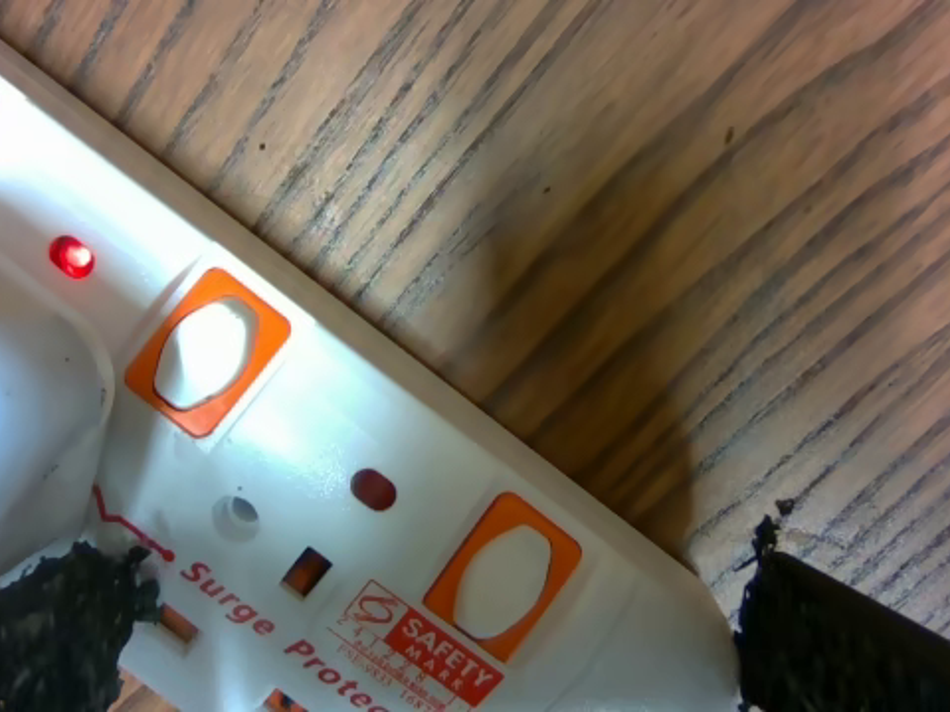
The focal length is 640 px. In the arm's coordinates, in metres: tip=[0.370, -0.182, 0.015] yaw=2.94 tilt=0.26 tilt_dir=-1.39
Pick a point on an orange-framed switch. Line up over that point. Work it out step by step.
Orange-framed switch: pixel (513, 523)
Going straight down, the gripper lands at: (438, 588)
Gap right in the image ≈ 0.010 m
Gap up in the image ≈ 0.009 m
Image right, in the arm's axes = (cos(yaw), sin(yaw)) = (cos(2.94), sin(2.94)) = (-0.980, 0.200)
Image up, in the arm's axes = (-sin(yaw), cos(yaw)) = (-0.200, -0.980)
Move = gap right · image right + gap up · image up = 0.010 · (-0.980, 0.200) + 0.009 · (-0.200, -0.980) = (-0.012, -0.007) m
Target = tip + move = (0.370, -0.182) + (-0.012, -0.007) = (0.358, -0.189) m
Distance to move = √((-0.012)² + (-0.007)²) = 0.014 m
Lined up already (within 0.02 m)? 0.014 < 0.02, so yes
